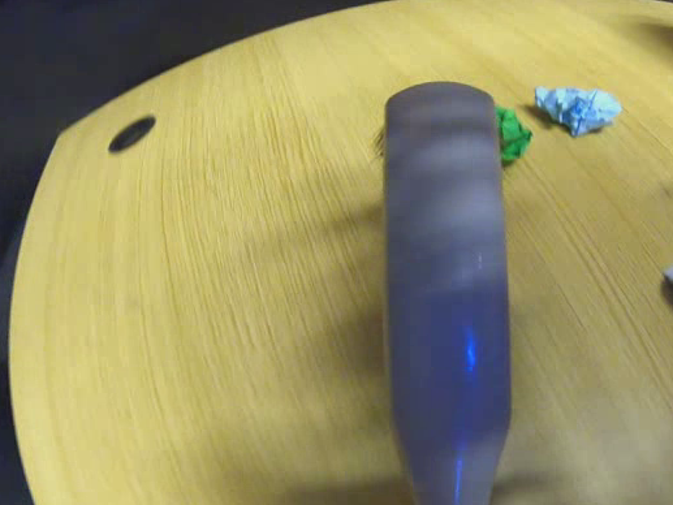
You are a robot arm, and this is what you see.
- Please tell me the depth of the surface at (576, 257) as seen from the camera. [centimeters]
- 21.2 cm
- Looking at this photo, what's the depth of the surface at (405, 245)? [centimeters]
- 11.1 cm
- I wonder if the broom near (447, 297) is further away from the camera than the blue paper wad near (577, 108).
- no
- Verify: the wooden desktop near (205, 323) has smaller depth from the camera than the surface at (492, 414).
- no
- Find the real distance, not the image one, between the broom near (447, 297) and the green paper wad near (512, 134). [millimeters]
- 194 mm
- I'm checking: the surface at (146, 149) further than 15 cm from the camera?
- yes
